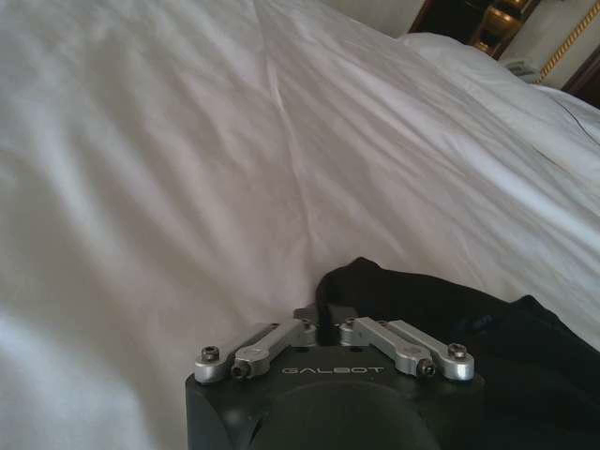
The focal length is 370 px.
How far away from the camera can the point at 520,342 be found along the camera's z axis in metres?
0.257

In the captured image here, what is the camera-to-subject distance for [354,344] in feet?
0.547

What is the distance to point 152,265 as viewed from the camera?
0.205 metres

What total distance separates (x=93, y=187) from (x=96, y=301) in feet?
0.279

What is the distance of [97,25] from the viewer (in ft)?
1.297

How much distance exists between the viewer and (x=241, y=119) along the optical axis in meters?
0.362

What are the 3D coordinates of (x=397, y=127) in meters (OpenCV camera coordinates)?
(0.141, -0.150, 0.544)

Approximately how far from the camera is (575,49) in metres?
1.852

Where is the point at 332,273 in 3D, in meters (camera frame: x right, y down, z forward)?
(0.021, 0.029, 0.248)

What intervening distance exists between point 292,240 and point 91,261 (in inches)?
5.02

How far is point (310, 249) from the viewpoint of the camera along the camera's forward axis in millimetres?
266

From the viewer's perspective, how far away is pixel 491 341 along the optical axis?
0.828 ft

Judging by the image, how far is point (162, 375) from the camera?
0.530ft

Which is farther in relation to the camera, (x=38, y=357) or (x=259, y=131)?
(x=259, y=131)

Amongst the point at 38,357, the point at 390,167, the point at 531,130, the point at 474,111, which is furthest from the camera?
the point at 531,130

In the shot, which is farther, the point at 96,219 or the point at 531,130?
the point at 531,130

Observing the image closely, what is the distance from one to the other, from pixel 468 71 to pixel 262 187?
1085 millimetres

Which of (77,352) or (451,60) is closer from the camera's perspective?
(77,352)

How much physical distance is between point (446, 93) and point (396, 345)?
81.2 cm

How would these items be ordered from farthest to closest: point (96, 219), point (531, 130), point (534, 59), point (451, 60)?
point (534, 59) → point (451, 60) → point (531, 130) → point (96, 219)

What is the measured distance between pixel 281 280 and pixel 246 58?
1.195ft

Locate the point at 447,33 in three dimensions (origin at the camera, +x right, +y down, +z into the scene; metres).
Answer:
(1.213, -1.628, 3.034)

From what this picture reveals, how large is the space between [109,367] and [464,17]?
3.611m
